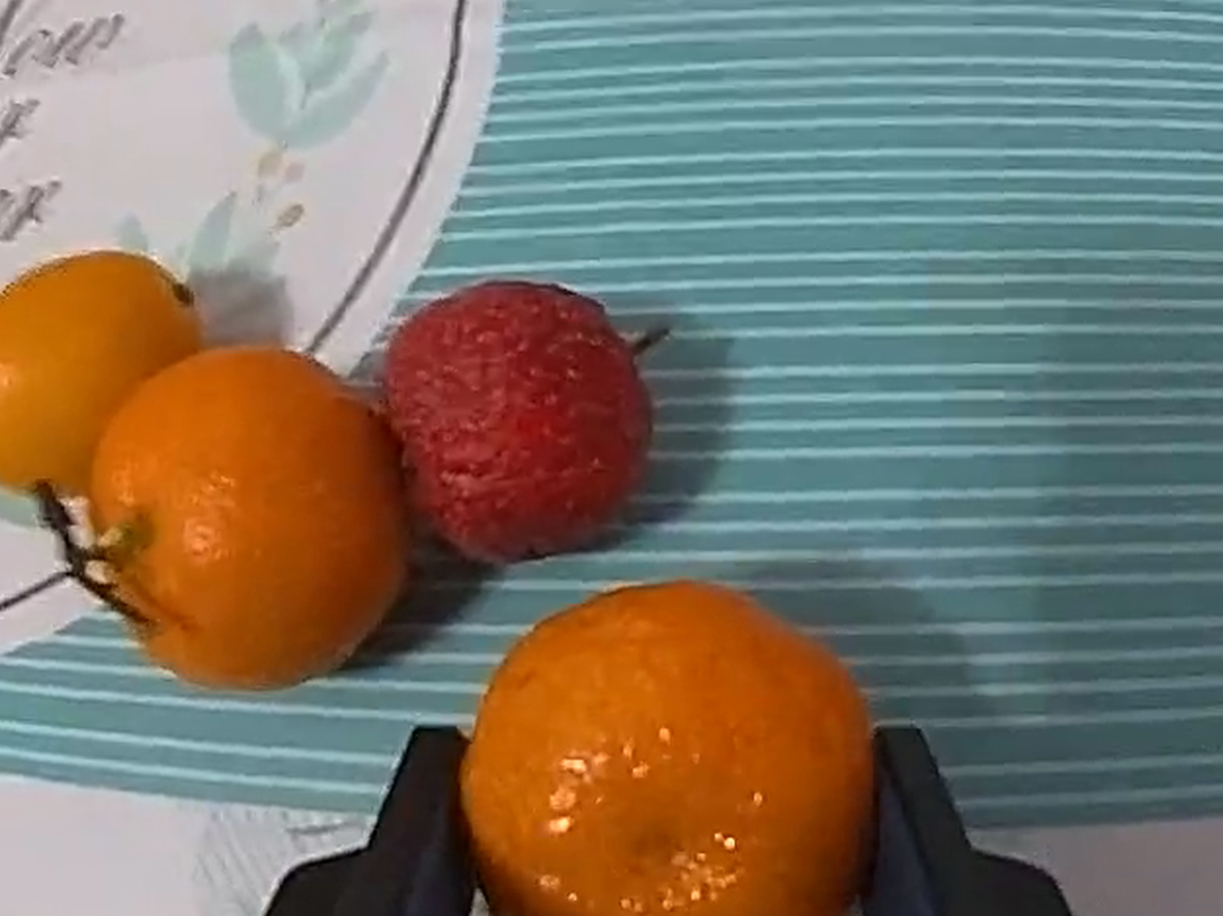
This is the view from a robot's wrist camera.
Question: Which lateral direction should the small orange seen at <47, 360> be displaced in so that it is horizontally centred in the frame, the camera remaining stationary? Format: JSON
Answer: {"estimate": "right"}

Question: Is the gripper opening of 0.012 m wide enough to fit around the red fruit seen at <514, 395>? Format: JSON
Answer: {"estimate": false}

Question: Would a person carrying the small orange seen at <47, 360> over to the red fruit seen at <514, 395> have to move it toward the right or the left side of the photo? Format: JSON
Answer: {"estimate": "right"}

